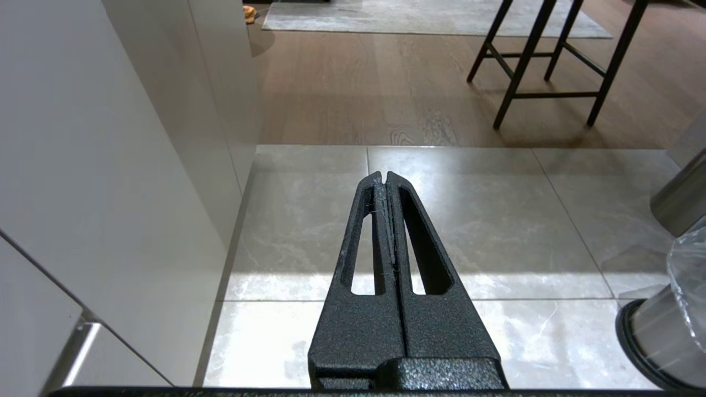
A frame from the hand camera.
If I'm looking through this camera, how far away is the spot at (589, 126)? Tell me briefly.
147 cm.
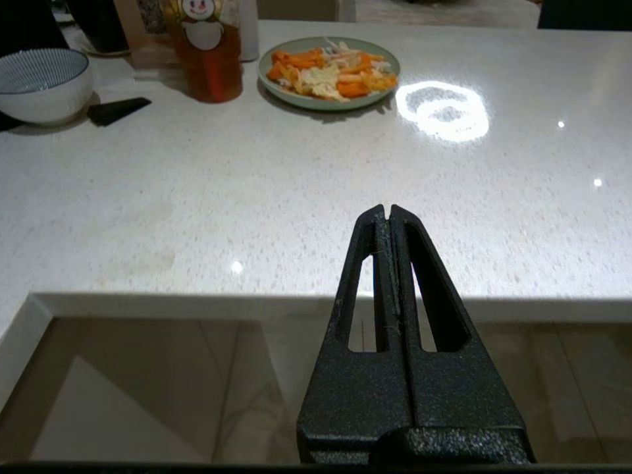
If I'm looking through this camera, how far away is the spot at (523, 343)? Tell me briefly.
127 cm.
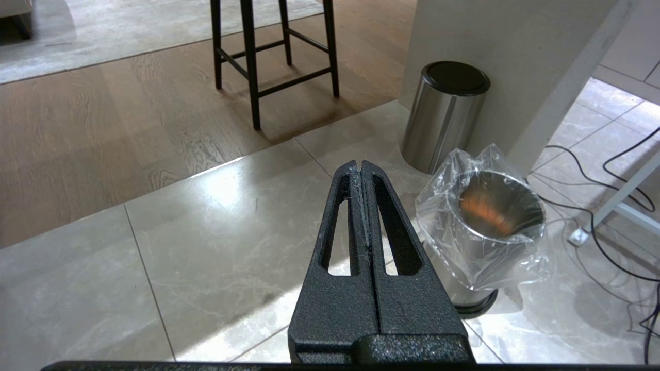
If I'm looking through this camera, how far away is the spot at (201, 189)? Tell me briefly.
110 cm.
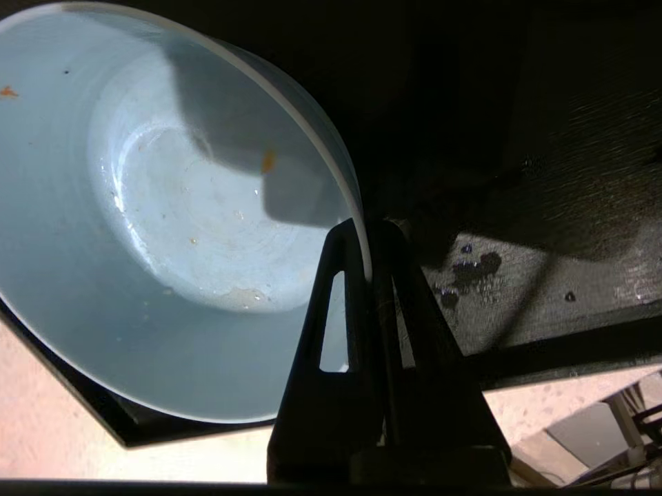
If I'm looking through this camera, how far away is the spot at (57, 253)? Tell me briefly.
15 cm.
